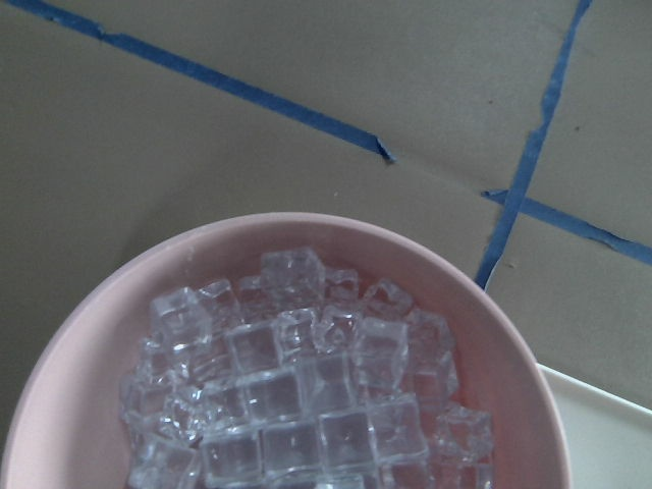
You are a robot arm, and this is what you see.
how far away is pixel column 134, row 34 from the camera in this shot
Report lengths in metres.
Roughly 0.288 m.

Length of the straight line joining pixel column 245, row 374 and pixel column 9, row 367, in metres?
Roughly 0.155 m.

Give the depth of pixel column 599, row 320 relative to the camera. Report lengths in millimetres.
Roughly 280 mm.

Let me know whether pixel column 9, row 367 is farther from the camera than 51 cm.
Nope.

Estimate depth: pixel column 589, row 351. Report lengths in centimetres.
Roughly 27.7 cm.

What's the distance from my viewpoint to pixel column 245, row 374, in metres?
Roughly 0.208 m.

